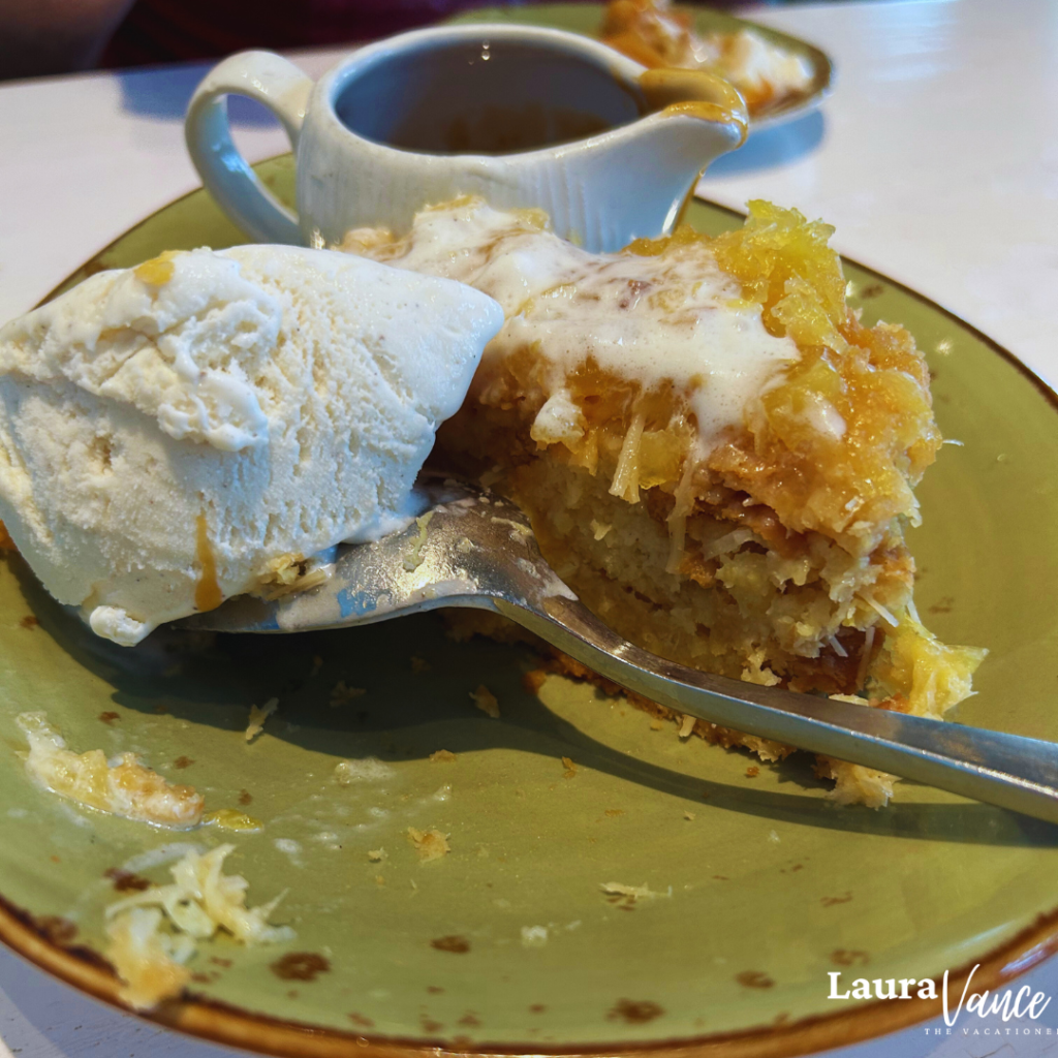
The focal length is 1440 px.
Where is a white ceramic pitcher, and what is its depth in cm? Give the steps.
Location: (444, 123)
Edge pixels: (190, 139), (745, 131)
Span in the image = √((745 - 190)² + (139 - 131)²) = 555 px
Real span ≈ 10.9 cm
Depth = focal length × real span / span in the image = 1440 × 10.9 / 555 = 28.3 cm
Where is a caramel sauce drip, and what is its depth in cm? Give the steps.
Location: (694, 96)
Edge pixels: (640, 80), (748, 116)
Span in the image = √((748 - 640)² + (116 - 80)²) = 114 px
Real span ≈ 2.2 cm
Depth = focal length × real span / span in the image = 1440 × 2.2 / 114 = 27.8 cm
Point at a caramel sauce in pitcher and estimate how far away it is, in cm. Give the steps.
Location: (516, 99)
Edge pixels: (335, 102), (738, 93)
Span in the image = √((738 - 335)² + (102 - 93)²) = 403 px
Real span ≈ 8.3 cm
Depth = focal length × real span / span in the image = 1440 × 8.3 / 403 = 29.7 cm
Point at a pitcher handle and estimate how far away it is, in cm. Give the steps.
Location: (224, 152)
Edge pixels: (244, 53), (252, 237)
Span in the image = √((252 - 244)² + (237 - 53)²) = 184 px
Real span ≈ 3.7 cm
Depth = focal length × real span / span in the image = 1440 × 3.7 / 184 = 29.0 cm
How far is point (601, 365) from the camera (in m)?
0.239
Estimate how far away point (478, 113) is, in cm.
30.3
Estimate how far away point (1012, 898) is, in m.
0.204
